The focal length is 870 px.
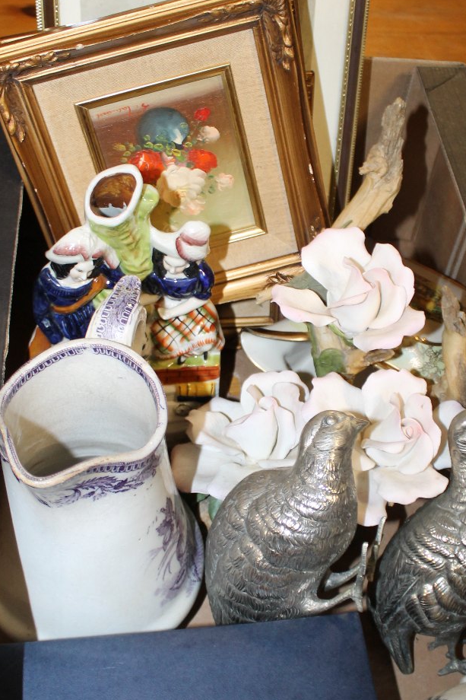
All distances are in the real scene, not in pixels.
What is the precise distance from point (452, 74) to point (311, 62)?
183 millimetres

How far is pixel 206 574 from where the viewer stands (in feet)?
2.34

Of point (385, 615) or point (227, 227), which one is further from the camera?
point (227, 227)

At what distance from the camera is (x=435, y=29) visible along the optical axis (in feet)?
4.25

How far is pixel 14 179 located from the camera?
88cm

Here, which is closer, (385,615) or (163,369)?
(385,615)

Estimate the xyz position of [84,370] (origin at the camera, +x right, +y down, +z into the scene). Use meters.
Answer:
(-0.11, 0.02, 0.65)

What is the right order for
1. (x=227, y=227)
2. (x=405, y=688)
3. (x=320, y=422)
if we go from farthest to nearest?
(x=227, y=227) > (x=405, y=688) > (x=320, y=422)

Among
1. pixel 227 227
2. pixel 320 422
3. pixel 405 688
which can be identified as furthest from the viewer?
pixel 227 227

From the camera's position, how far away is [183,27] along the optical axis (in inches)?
32.6

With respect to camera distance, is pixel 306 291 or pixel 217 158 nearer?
pixel 306 291

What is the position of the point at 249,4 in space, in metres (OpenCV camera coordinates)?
(0.02, -0.32, 0.83)

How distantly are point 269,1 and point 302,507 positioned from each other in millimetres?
492

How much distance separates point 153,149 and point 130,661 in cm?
50

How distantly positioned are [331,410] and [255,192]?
1.20 feet

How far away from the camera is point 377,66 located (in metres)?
1.04

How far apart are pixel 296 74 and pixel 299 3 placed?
0.09 m

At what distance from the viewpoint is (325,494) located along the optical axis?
24.2 inches

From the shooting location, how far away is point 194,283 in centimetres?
79

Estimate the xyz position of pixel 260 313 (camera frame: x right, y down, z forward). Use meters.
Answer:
(0.03, -0.04, 0.96)

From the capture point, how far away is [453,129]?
96cm

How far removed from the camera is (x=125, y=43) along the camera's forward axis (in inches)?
32.2

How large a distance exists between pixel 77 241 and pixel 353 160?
0.46m
